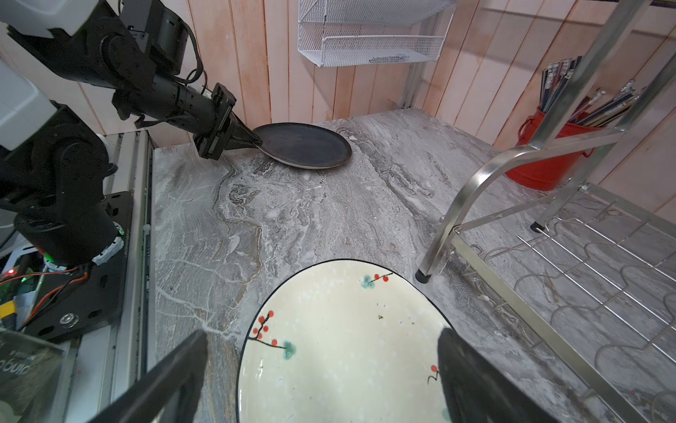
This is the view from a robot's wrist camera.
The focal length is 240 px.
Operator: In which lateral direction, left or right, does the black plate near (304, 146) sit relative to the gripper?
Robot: Looks like left.
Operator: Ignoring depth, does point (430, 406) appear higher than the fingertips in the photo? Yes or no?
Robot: No.
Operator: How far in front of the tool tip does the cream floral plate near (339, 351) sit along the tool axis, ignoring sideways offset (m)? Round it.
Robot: Around 0.08 m to go.
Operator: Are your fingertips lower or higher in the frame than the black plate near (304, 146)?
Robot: The fingertips are lower in the frame.
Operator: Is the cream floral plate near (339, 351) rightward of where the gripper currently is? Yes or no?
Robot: Yes
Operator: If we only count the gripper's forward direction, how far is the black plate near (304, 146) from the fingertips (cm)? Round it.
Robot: 43 cm from the fingertips.
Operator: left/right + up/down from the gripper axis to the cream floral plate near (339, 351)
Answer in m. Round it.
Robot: It's 0.02 m to the right and 0.12 m down.
